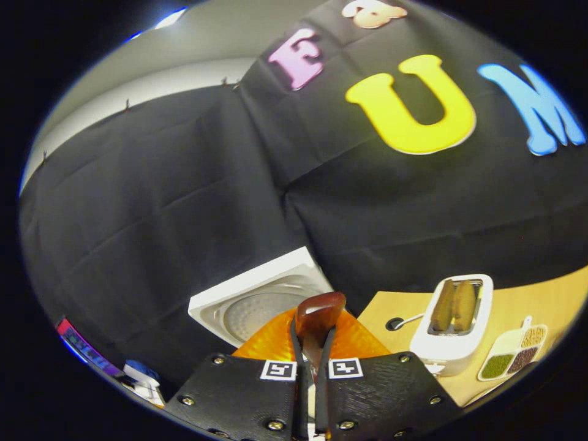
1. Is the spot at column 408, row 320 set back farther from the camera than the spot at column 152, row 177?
no
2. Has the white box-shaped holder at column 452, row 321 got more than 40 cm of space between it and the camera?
no
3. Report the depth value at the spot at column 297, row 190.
about 75.0 cm
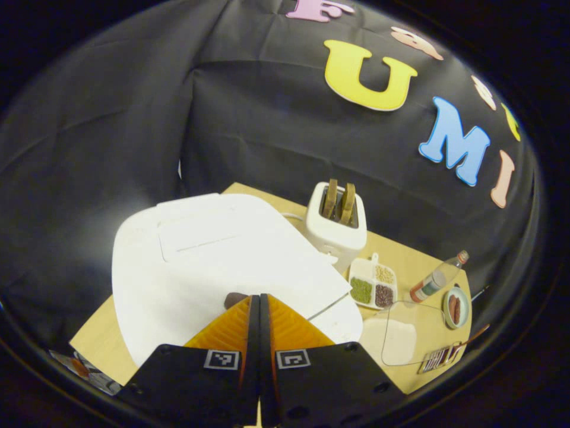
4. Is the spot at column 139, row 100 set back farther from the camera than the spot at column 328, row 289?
yes
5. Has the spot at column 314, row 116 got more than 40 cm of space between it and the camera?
yes
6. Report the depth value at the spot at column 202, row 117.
about 66.5 cm
